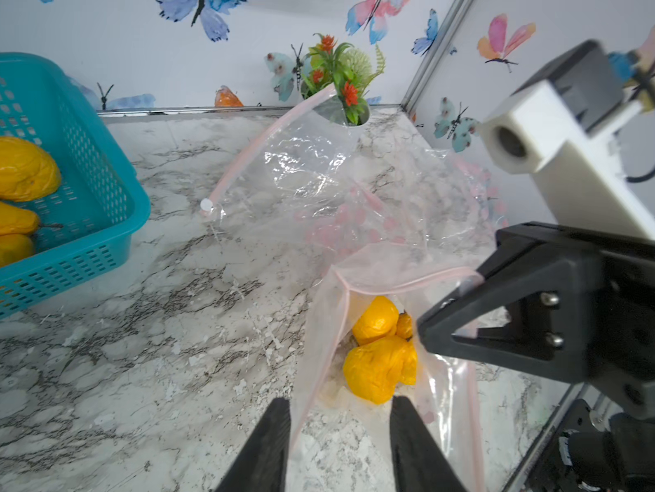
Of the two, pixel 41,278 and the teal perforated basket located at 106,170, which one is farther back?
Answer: The teal perforated basket located at 106,170 is more distant.
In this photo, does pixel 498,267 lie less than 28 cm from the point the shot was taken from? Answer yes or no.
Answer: Yes
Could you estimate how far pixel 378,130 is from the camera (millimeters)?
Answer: Depth: 679 mm.
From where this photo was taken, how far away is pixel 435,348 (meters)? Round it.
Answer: It's roughly 0.14 m from the lens.
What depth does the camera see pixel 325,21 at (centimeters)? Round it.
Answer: The camera is 55 cm from pixel 325,21.
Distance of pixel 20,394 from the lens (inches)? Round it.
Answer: The depth is 10 in.
